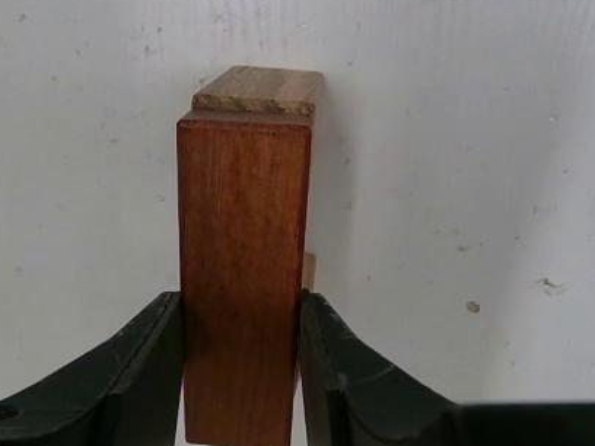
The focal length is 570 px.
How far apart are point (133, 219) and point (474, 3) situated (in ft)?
0.444

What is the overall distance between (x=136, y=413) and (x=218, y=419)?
0.062 meters

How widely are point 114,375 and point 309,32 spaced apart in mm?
130

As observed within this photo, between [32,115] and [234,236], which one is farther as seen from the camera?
[32,115]

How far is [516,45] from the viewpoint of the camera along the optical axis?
18.0 cm

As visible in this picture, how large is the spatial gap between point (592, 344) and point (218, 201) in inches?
6.48

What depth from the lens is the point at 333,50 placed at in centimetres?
18.4

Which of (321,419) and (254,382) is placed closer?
(321,419)

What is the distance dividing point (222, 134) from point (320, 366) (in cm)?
5.3

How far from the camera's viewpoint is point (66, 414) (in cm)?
7.0

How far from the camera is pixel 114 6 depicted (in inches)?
7.17

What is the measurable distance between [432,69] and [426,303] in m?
0.085

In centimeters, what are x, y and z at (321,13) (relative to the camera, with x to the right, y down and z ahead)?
(0.7, -6.5, 18.0)

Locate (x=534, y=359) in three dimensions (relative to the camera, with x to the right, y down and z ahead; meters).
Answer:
(0.090, 0.052, 0.221)

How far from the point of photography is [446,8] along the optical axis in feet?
0.581

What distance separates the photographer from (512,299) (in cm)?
21.2

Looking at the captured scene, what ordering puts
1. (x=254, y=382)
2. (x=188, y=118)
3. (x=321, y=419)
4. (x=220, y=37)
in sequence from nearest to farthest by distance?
(x=321, y=419) < (x=188, y=118) < (x=254, y=382) < (x=220, y=37)

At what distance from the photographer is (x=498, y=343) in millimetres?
219

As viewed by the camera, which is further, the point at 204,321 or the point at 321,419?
the point at 204,321

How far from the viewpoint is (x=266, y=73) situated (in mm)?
172

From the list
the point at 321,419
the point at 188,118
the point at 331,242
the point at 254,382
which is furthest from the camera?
the point at 331,242

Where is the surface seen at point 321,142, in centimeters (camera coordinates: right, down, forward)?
(0.8, -2.7, 19.5)

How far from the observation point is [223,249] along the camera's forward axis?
0.425 feet
